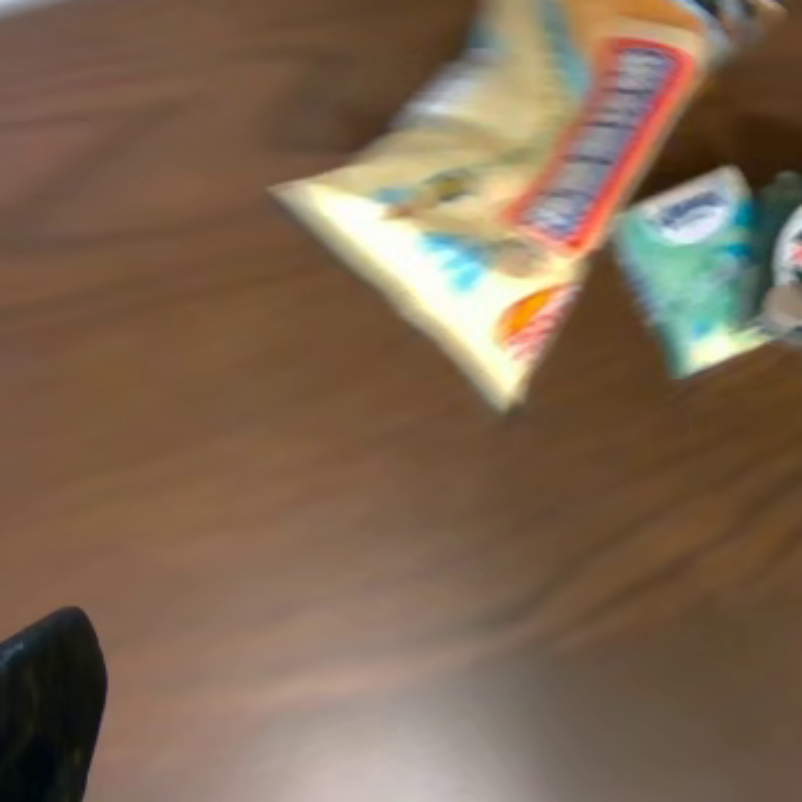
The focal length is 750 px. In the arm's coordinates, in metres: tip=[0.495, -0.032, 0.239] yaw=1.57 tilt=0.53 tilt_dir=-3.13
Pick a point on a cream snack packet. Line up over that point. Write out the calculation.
Cream snack packet: at (463, 214)
Where the gripper would land: (471, 518)
Error right in the image ≈ -0.004 m
Error up in the image ≈ 0.118 m
Image right, in the arm's axes = (cos(yaw), sin(yaw)) = (cos(1.57), sin(1.57)) = (0.001, 1.000)
Image up, in the arm's axes = (-sin(yaw), cos(yaw)) = (-1.000, 0.001)
Move = error right * image right + error up * image up = -0.004 * (0.001, 1.000) + 0.118 * (-1.000, 0.001) = (-0.118, -0.004) m
Target = tip + move = (0.495, -0.032) + (-0.118, -0.004) = (0.377, -0.036) m
Length of the move = sqrt((-0.118)^2 + (-0.004)^2) = 0.118 m
Lined up to begin with (within 0.02 m)? 0.118 >= 0.02, so no
